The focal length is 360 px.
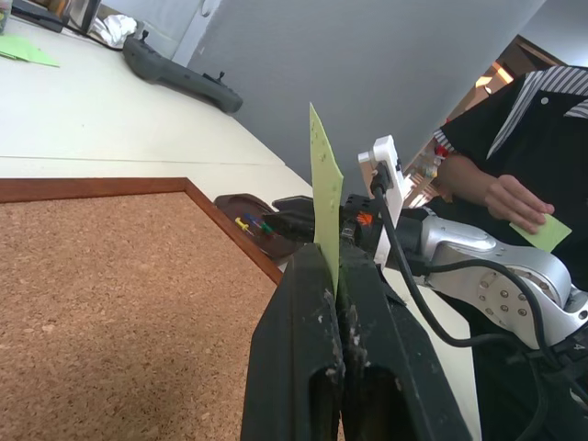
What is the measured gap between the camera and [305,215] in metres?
0.312

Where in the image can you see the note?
(323, 193)

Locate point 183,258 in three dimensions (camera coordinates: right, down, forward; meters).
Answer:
(-0.075, 0.023, 0.244)

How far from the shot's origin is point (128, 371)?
158 mm

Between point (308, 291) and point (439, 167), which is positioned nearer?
point (308, 291)

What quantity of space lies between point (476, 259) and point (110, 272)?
0.265 metres

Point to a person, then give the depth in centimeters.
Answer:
(524, 138), 74.5 centimeters

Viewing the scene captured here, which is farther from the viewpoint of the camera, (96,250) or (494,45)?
(494,45)

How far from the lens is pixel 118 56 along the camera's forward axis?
56.5 cm

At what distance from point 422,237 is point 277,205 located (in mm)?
133

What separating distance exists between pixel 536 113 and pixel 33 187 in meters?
0.862

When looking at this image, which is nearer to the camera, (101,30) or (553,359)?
(553,359)

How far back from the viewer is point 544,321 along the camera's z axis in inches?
10.33

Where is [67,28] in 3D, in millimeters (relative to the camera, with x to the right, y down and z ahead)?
(-337, -292, 523)

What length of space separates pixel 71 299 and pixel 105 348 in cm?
3.1

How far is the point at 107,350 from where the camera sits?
159 millimetres

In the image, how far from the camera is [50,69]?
383mm

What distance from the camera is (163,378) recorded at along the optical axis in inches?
6.49

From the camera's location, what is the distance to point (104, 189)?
248mm
